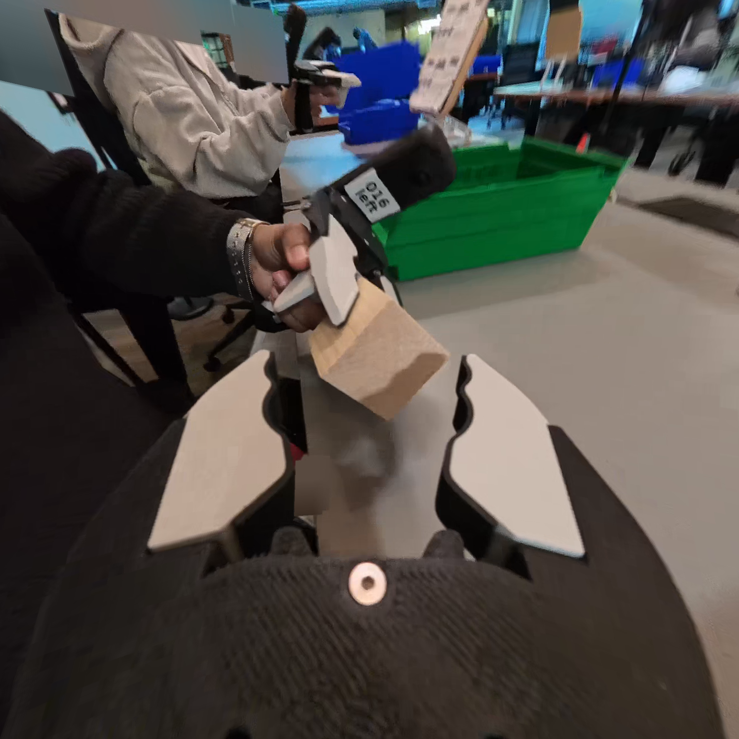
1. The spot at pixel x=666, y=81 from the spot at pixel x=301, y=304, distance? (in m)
That's roughly 2.450 metres.
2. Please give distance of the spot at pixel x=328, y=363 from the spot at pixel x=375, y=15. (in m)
Around 6.849 metres, point to point.
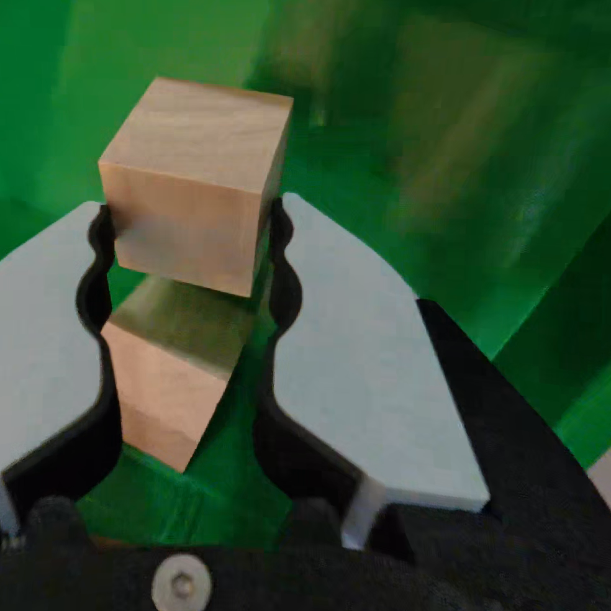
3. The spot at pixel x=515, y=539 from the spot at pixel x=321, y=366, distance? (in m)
That's roughly 0.031 metres.
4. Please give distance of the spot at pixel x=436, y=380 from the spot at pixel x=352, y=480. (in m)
Around 0.023 metres, point to point.
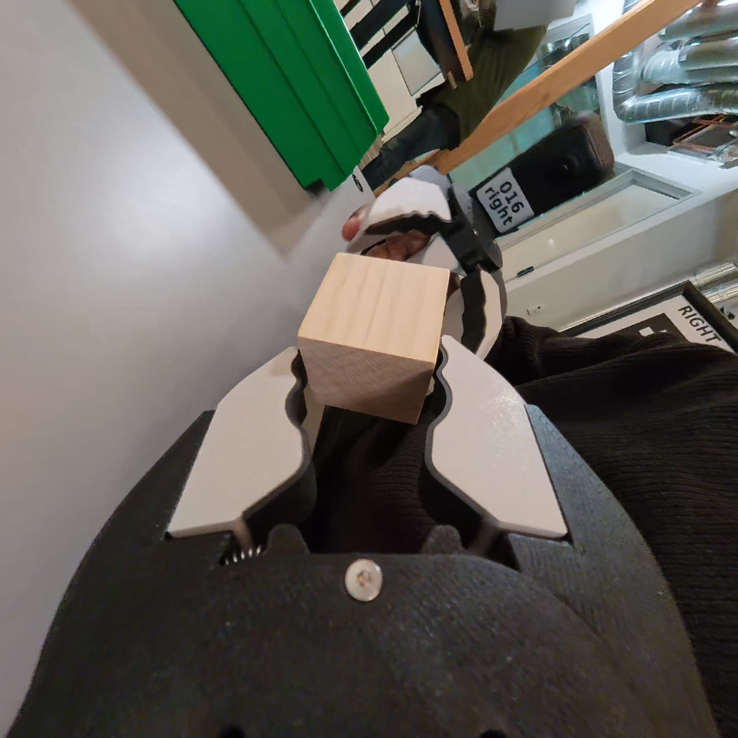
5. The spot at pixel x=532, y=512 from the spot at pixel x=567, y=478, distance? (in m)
That's roughly 0.014 metres.
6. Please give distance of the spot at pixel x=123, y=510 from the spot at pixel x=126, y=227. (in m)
Around 0.158 metres, point to point.
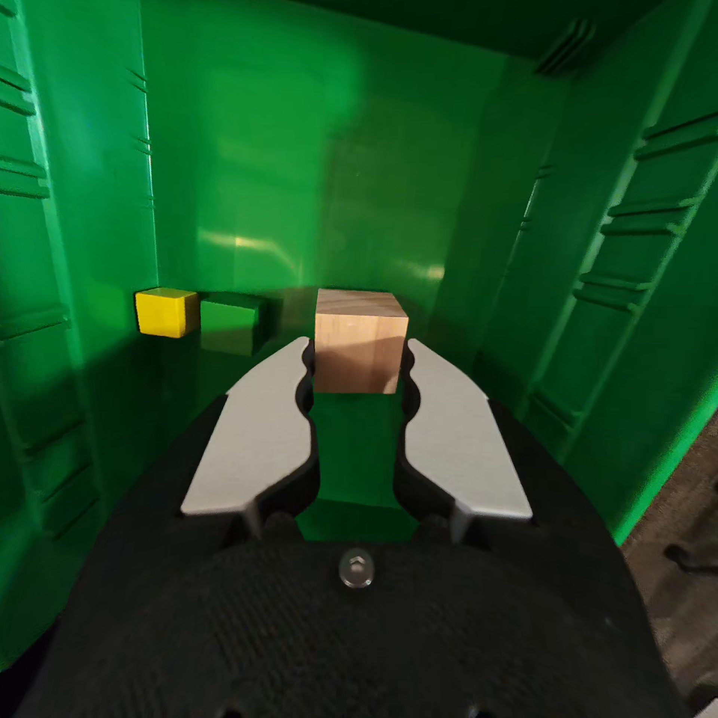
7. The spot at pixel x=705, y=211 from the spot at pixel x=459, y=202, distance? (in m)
That's roughly 0.089 metres.
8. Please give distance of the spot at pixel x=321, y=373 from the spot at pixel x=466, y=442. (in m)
Around 0.071 metres, point to point.
